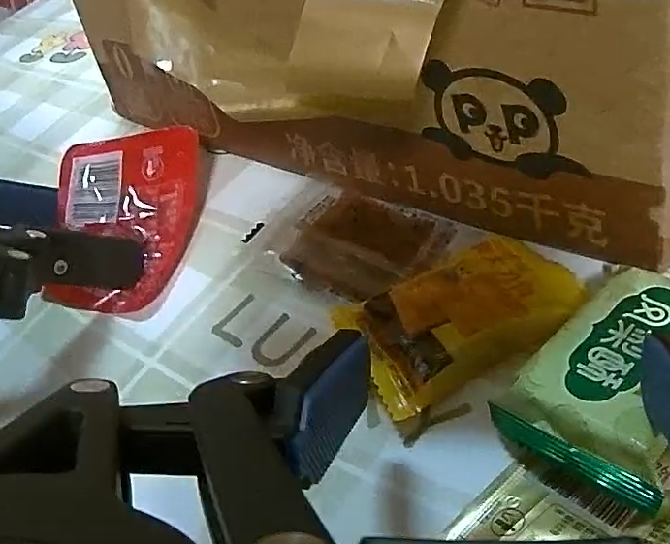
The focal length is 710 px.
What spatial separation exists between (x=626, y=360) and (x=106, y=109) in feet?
1.049

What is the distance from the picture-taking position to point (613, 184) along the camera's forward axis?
0.611 ft

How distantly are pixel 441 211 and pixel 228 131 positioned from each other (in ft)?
0.351

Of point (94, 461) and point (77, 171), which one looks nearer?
point (94, 461)

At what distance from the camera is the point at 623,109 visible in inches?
6.59

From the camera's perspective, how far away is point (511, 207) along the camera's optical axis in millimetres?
218

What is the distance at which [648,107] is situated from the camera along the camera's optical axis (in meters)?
0.163

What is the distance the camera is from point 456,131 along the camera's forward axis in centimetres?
21.0

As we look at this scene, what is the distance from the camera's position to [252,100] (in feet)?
0.548

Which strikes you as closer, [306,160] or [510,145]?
[510,145]

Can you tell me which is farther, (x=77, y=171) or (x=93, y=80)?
(x=93, y=80)

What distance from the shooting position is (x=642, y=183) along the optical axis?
0.590 ft

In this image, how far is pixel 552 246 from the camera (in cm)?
22.0

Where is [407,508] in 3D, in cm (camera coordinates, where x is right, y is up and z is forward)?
(1.6, -6.0, 17.5)

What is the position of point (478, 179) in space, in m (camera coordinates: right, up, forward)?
(0.044, 0.028, 0.219)

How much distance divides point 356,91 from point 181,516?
121mm

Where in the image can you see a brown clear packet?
(362, 241)

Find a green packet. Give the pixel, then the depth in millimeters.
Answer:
(603,361), 164 millimeters

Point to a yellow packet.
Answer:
[460, 311]

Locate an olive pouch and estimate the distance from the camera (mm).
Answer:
[564,503], 159 mm
